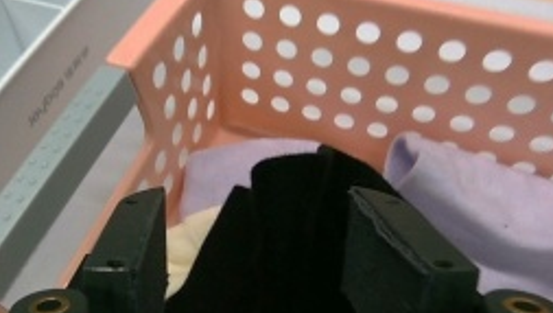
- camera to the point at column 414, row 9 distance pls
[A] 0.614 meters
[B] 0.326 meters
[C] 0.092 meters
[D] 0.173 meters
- D
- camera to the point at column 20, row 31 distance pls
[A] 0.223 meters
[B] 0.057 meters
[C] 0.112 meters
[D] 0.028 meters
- A
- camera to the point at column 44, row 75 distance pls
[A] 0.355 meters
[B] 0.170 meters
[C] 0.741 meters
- B
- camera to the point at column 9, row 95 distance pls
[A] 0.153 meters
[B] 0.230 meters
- A
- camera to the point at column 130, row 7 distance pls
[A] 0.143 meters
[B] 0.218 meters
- B
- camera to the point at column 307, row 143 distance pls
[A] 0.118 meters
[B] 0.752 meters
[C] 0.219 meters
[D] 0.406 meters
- C
